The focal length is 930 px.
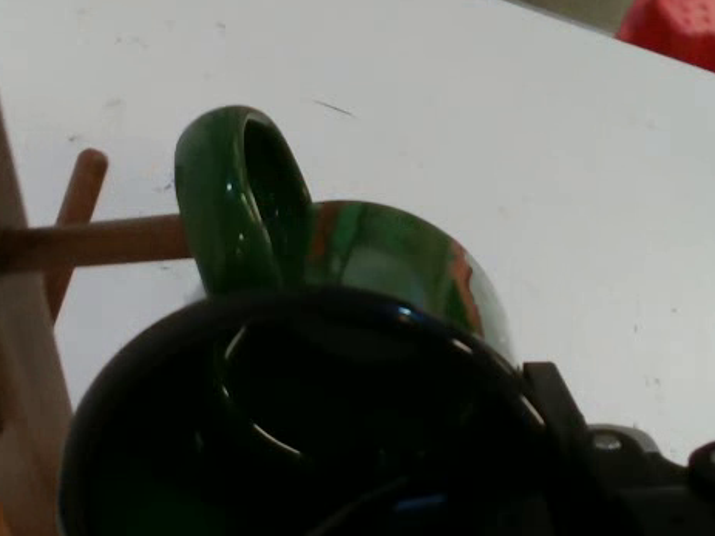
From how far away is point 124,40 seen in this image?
2.062 feet

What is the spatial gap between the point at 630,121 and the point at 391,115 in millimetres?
169

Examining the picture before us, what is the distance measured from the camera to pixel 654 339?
0.548 meters

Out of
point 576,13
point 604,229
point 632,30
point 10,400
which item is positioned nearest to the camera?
point 10,400

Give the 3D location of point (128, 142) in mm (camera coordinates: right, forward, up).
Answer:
(-142, 579, 78)

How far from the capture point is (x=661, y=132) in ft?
2.129

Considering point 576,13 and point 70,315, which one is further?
point 576,13

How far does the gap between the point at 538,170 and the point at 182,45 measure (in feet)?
0.832

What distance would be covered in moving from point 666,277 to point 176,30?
36.2cm

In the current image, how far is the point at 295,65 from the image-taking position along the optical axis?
636 mm

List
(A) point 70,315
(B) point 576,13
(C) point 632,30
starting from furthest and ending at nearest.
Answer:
1. (B) point 576,13
2. (C) point 632,30
3. (A) point 70,315

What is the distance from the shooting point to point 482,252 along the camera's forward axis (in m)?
0.567

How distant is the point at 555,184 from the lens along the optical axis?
0.607 meters

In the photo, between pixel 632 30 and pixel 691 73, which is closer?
pixel 691 73

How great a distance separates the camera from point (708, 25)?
0.806 metres

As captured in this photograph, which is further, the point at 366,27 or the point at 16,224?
the point at 366,27

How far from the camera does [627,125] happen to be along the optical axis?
647 mm

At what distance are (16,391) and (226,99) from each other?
0.400 meters

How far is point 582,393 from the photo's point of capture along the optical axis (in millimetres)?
520

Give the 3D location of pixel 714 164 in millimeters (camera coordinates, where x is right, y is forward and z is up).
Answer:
(241, 638, 70)

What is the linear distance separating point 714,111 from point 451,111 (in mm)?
192

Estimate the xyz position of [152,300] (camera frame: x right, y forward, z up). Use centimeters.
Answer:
(-11.4, 51.8, -1.8)

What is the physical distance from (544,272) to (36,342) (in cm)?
38.2
